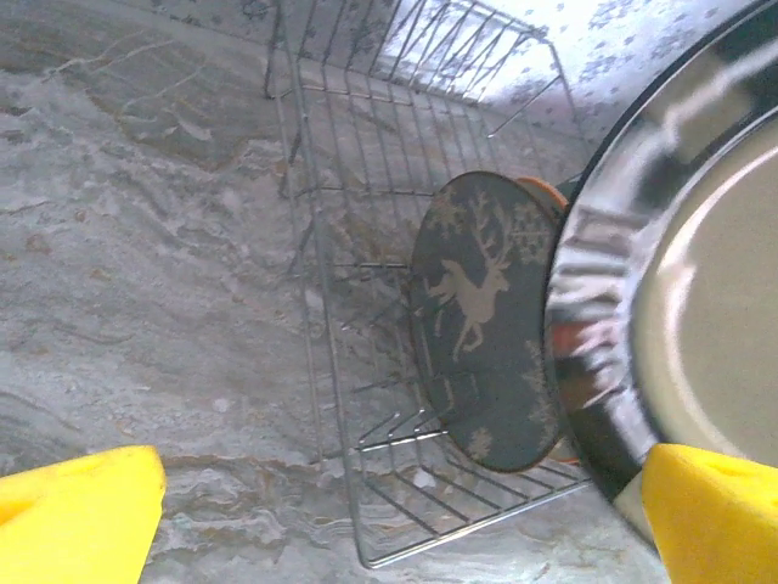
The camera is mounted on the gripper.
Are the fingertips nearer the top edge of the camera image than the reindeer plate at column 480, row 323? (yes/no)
no
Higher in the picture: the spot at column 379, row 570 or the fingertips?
the fingertips
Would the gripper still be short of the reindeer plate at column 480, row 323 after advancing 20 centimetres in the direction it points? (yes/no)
yes
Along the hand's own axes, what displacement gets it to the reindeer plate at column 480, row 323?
right by 0.061 metres; down by 0.105 metres; forward by 0.250 metres
